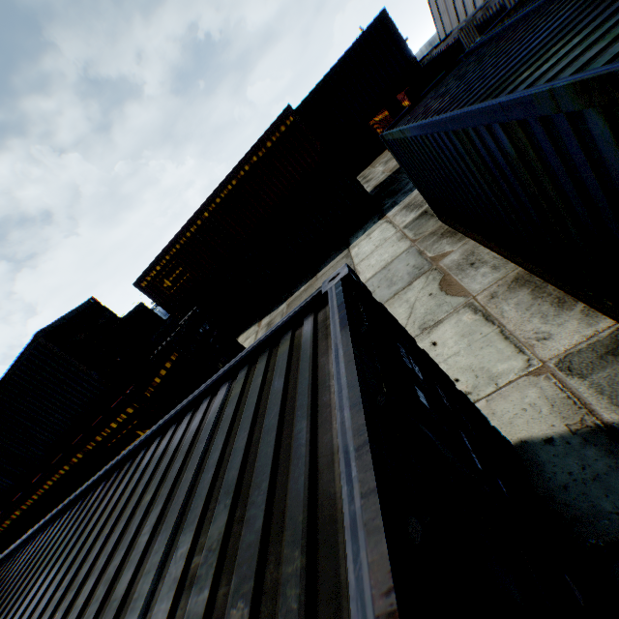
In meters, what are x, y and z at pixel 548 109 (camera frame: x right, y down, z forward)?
(1.77, -1.47, 2.29)

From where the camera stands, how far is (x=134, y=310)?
29078mm

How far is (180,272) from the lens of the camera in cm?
1677

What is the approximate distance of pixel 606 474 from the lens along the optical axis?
289 centimetres

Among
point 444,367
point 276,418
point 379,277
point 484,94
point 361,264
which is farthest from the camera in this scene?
point 361,264

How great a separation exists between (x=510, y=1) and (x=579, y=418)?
55.6 feet

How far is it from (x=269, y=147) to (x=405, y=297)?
1034 centimetres

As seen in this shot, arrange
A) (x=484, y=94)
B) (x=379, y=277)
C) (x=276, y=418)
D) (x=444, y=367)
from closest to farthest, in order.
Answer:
1. (x=276, y=418)
2. (x=484, y=94)
3. (x=444, y=367)
4. (x=379, y=277)

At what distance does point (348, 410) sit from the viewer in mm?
1301

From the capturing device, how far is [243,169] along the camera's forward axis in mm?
14398

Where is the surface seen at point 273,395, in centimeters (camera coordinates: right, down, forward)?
(-26, 60, 219)

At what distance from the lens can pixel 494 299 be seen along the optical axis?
5.43 meters

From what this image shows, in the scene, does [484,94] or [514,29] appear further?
[514,29]

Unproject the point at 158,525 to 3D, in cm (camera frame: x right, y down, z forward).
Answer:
(-103, 148, 211)

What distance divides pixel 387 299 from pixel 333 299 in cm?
617

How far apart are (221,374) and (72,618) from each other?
1.89 metres

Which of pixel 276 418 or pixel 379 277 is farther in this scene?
pixel 379 277

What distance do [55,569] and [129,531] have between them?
57.8 inches

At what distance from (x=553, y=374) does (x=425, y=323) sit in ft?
8.69

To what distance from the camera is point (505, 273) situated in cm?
570

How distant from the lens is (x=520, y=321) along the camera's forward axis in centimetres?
473

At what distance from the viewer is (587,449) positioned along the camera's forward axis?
3.11 metres

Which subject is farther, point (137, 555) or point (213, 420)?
point (213, 420)
